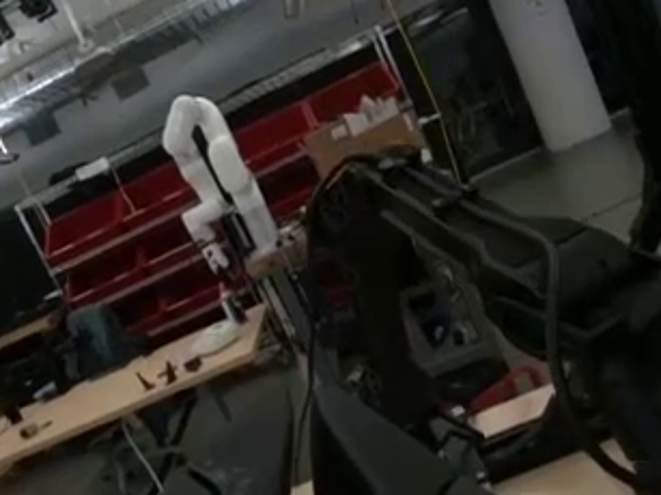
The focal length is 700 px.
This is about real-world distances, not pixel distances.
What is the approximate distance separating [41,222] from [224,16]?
198.7 centimetres

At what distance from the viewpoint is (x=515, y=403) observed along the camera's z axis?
960 millimetres

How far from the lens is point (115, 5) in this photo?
447.8 cm

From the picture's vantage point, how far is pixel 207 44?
5.097 metres

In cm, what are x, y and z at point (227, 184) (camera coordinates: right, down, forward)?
(-36.6, -22.0, 243.6)

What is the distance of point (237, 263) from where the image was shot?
8.535 ft

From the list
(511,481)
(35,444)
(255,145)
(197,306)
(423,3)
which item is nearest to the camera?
(511,481)

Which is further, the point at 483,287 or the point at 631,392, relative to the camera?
the point at 483,287

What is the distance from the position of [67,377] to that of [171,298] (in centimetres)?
161.3

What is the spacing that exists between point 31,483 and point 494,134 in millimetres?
4113

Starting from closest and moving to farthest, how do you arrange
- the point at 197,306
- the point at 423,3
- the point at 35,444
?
1. the point at 35,444
2. the point at 197,306
3. the point at 423,3

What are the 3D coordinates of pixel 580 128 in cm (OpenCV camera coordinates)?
(176.9, -84.6, 531.6)

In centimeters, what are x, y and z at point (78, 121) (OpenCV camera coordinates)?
(-184.4, -92.2, 499.1)

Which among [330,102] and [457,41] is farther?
[457,41]

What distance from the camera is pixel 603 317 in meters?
0.377

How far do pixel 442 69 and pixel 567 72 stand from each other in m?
0.870

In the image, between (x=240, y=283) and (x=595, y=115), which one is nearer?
(x=240, y=283)

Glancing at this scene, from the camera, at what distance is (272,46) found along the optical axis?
16.878 feet

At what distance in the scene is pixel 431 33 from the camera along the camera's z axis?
532.0cm

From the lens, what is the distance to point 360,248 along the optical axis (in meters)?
0.598

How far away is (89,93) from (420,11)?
2.473 meters

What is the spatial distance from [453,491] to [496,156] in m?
5.468

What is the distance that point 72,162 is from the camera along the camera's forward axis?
4974mm
